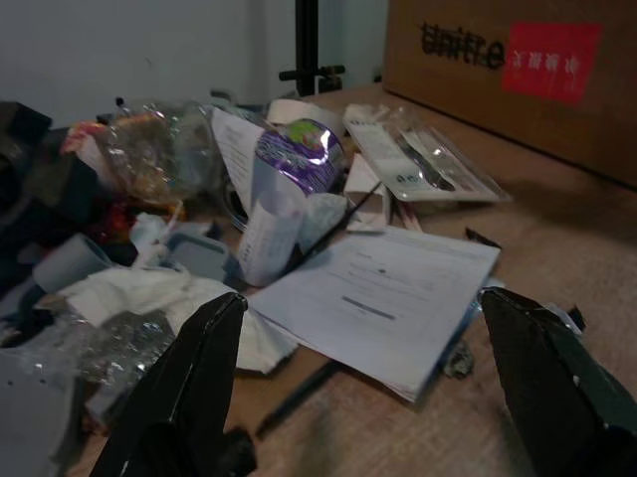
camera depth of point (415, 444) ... 164 mm.
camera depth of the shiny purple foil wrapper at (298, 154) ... 301 mm.
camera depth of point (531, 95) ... 418 mm.
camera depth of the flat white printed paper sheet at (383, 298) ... 222 mm.
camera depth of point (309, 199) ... 269 mm.
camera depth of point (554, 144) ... 407 mm.
